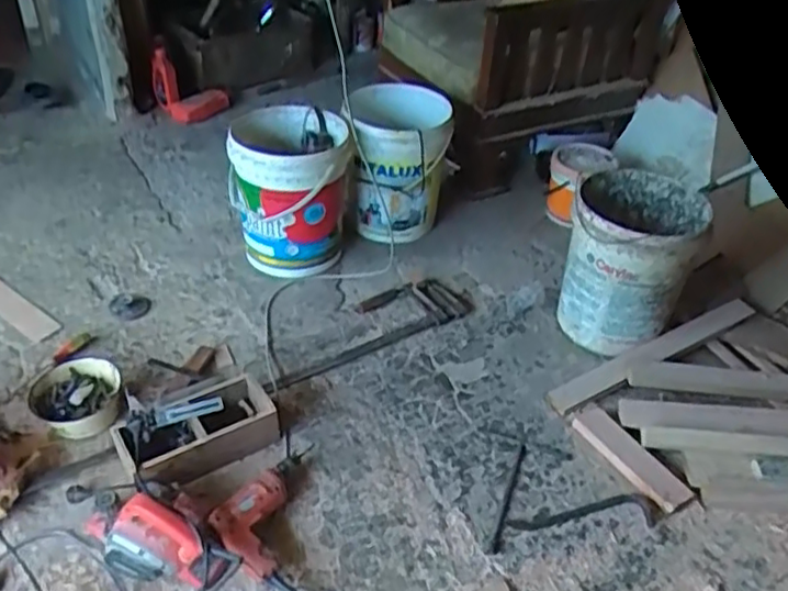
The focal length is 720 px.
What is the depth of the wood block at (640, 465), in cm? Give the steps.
Endpoints: (577, 411), (682, 506)
Real size ≈ 29.7 cm
Size in pixels = sqrt((682 - 577)^2 + (506 - 411)^2) = 142 px
Distance from the camera = focal length * real size / size in pixels = 720 * 29.7 / 142 = 150.6 cm
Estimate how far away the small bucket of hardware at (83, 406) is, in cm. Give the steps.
Endpoints: (27, 398), (121, 398)
Real size ≈ 20.5 cm
Size in pixels = 121 - 27 = 94 px
Distance from the camera = focal length * real size / size in pixels = 720 * 20.5 / 94 = 157.0 cm
